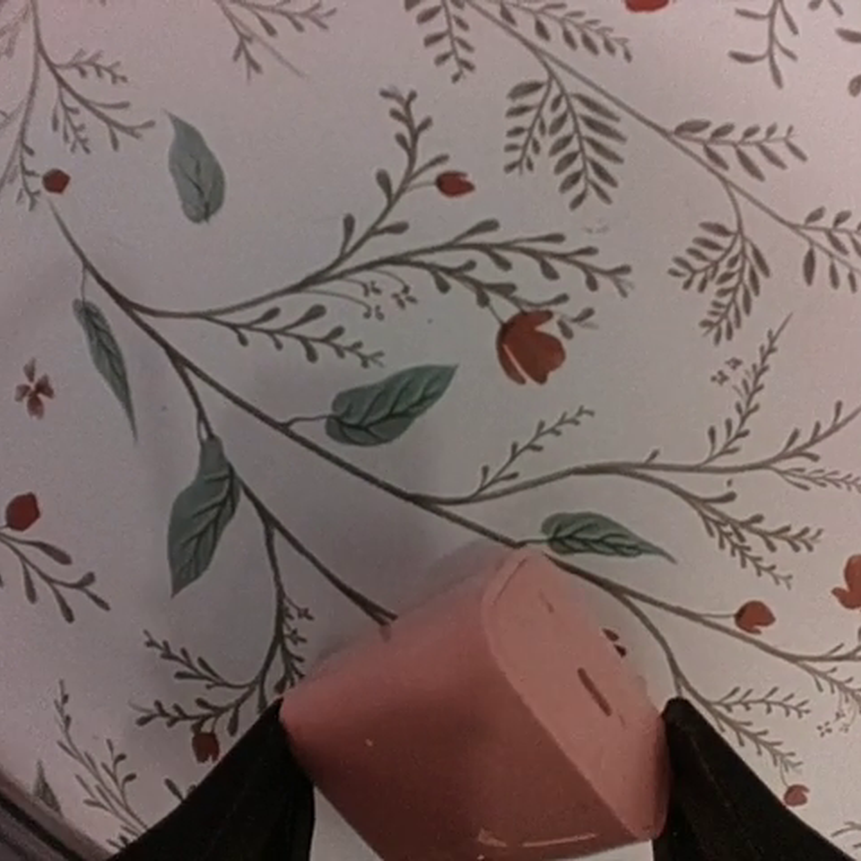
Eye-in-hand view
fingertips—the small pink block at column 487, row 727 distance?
2.6cm
